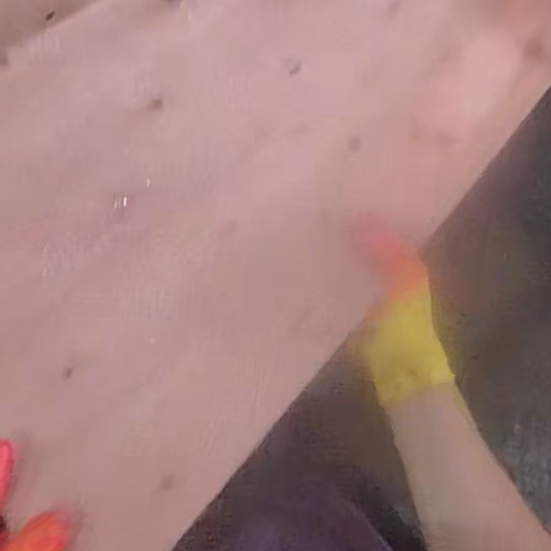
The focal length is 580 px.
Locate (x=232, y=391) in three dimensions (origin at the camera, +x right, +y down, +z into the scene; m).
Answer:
(-0.029, 0.087, 0.465)

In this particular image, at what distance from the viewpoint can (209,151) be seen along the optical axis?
56.8cm

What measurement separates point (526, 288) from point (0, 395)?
124.4 cm

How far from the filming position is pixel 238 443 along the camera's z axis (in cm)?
44.4

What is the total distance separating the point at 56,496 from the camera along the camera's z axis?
1.400 ft

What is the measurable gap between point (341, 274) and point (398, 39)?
309 millimetres

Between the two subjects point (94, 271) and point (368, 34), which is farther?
point (368, 34)

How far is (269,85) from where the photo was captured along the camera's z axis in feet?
1.984

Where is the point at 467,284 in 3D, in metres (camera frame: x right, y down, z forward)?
(0.485, 0.020, 1.408)

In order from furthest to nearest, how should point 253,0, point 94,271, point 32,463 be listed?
point 253,0
point 94,271
point 32,463

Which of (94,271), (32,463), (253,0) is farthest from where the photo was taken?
(253,0)

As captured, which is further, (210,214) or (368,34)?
(368,34)

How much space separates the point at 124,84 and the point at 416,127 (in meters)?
0.300

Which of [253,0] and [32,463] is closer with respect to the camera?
[32,463]

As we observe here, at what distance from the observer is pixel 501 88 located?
2.067ft

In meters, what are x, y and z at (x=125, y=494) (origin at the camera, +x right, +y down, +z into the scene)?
(-0.098, 0.147, 0.428)

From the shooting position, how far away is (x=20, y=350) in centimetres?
48.5

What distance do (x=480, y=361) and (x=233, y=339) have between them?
42.15 inches

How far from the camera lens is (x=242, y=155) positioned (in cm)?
57.4

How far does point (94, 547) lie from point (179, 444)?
8.0 cm

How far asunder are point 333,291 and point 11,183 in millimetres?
296

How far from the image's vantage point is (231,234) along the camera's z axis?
0.539 metres

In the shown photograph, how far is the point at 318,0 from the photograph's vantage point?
63.8 cm
